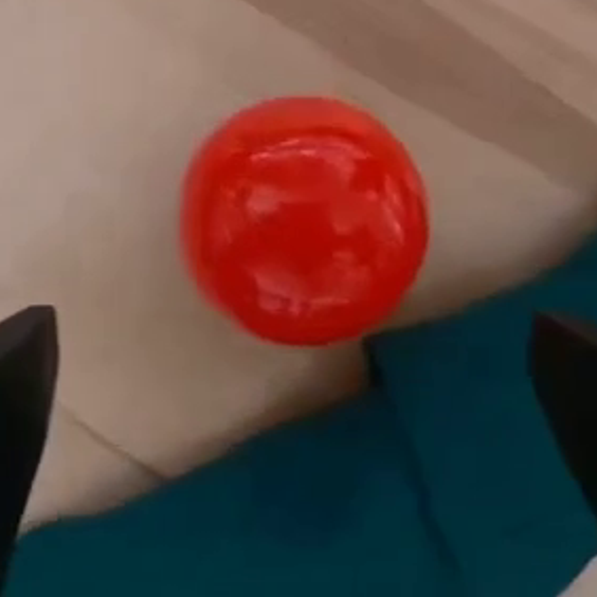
Input: the red ball, width
Report lengths in inches. Roughly is fine. Just the number.
Output: 2
